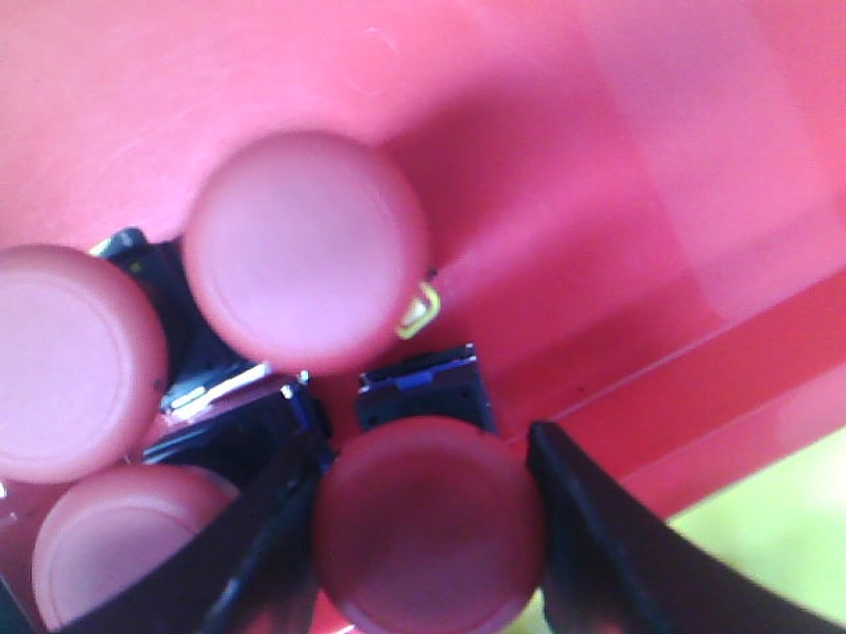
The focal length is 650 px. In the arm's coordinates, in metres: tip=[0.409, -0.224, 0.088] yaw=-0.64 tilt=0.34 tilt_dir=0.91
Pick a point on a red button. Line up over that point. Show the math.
Red button: at (430, 535)
Where the gripper would land: (435, 480)
Error right in the image ≈ -0.002 m
Error up in the image ≈ -0.001 m
Image right, in the arm's axes = (cos(yaw), sin(yaw)) = (cos(-0.64), sin(-0.64)) = (0.802, -0.597)
Image up, in the arm's axes = (-sin(yaw), cos(yaw)) = (0.597, 0.802)
Move = error right × image right + error up × image up = -0.002 × (0.802, -0.597) + (-0.001) × (0.597, 0.802) = (-0.002, 0.000) m
Target = tip + move = (0.409, -0.224) + (-0.002, 0.000) = (0.407, -0.224) m
Length of the move = √((-0.002)² + 0.000²) = 0.002 m
Lined up before the move (within 0.02 m)? 0.002 < 0.02, so yes
